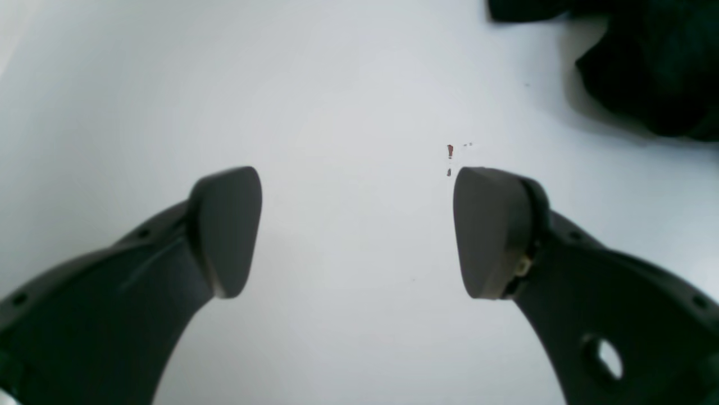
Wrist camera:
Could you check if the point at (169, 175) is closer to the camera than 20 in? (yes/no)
yes
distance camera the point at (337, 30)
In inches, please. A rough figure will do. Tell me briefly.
10 in, roughly.
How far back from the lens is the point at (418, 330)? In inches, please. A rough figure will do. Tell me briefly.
Approximately 7 in.
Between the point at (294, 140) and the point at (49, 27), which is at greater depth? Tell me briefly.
The point at (49, 27), it's more distant.
